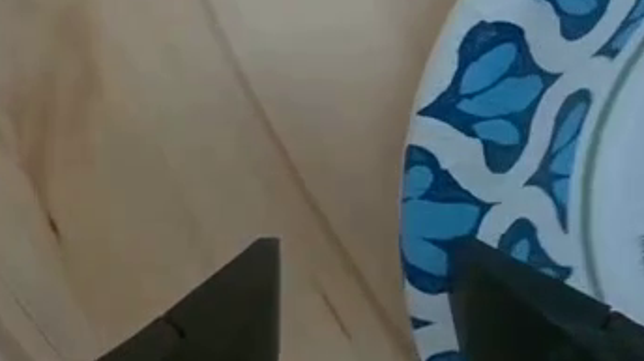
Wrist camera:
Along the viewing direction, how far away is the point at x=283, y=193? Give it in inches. Somewhere near 5.2 in.
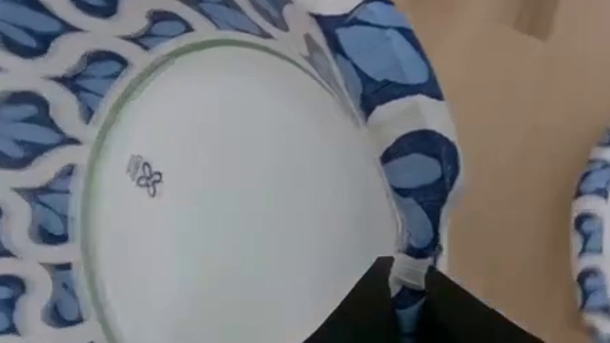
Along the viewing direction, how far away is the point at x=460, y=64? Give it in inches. Somewhere near 9.5 in.
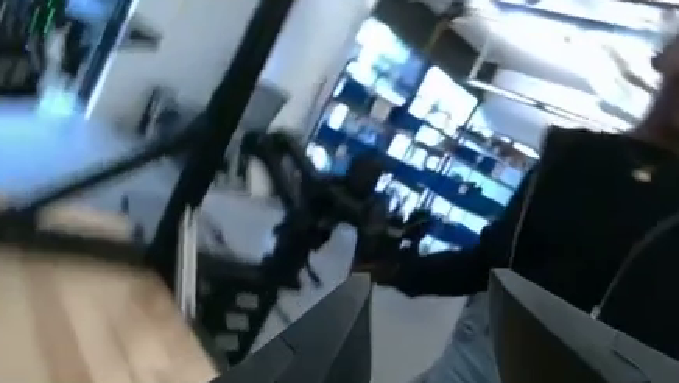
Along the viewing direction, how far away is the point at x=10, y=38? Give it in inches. Somewhere near 18.0 in.
